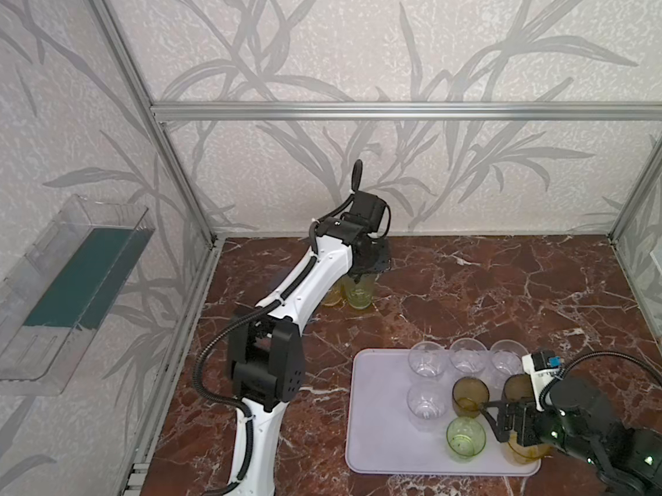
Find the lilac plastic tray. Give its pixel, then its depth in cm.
(397, 419), 89.3 cm
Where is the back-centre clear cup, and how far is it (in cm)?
(468, 356), 93.7 cm
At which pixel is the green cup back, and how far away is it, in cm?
(466, 435), 86.2 cm
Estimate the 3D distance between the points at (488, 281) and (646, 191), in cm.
47.6
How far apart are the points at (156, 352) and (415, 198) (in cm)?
76.2
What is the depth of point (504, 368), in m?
0.965
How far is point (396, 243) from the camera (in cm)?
122.6
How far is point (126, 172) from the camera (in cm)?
92.2
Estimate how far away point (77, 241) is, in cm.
77.5
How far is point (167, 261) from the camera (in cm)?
108.2
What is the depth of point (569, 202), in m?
1.205
